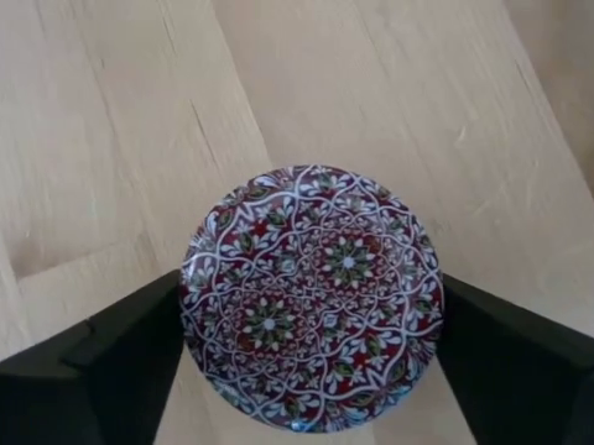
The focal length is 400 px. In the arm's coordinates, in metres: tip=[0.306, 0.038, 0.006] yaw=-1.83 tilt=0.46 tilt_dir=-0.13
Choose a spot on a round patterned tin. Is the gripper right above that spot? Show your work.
Round patterned tin: at (311, 298)
Going straight down, the gripper lands at: (311, 288)
Offset right in the picture ~ -0.001 m
Offset up in the picture ~ -0.001 m
Picture right, in the arm's axes = (cos(yaw), sin(yaw)) = (cos(-1.83), sin(-1.83)) = (-0.256, -0.967)
Picture up, in the arm's axes = (-sin(yaw), cos(yaw)) = (0.967, -0.256)
Move = offset right * picture right + offset up * picture up = -0.001 * (-0.256, -0.967) + (-0.001) * (0.967, -0.256) = (-0.001, 0.001) m
Target = tip + move = (0.306, 0.038) + (-0.001, 0.001) = (0.305, 0.039) m
Length of the move = sqrt((-0.001)**2 + 0.001**2) = 0.001 m
Lined up (within 0.02 m)? 0.001 < 0.02, so yes
